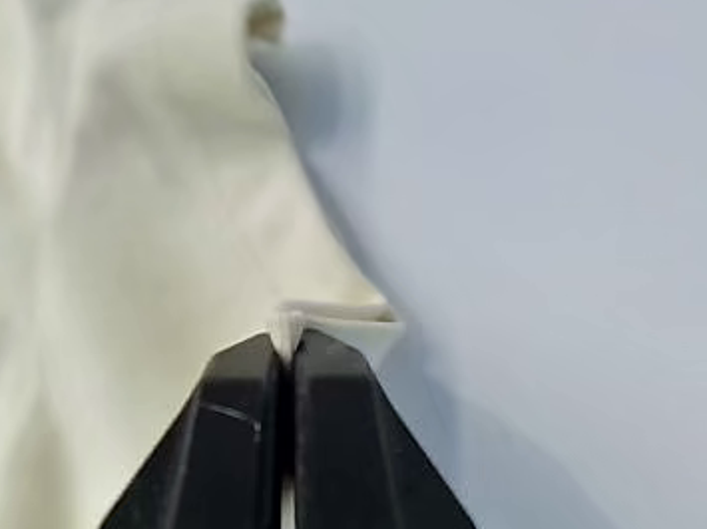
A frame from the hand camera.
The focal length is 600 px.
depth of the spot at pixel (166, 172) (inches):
4
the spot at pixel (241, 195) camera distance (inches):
4
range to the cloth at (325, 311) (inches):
4
